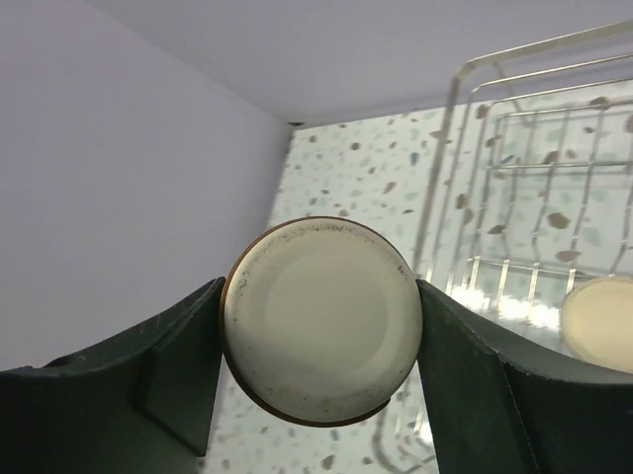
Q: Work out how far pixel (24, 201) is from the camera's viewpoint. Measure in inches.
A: 21 in.
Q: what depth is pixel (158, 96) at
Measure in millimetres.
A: 634 mm.
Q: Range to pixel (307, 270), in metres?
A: 0.12 m.
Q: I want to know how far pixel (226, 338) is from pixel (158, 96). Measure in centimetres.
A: 63 cm.
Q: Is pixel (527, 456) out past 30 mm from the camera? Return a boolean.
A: True
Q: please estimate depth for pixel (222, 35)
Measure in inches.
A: 21 in.
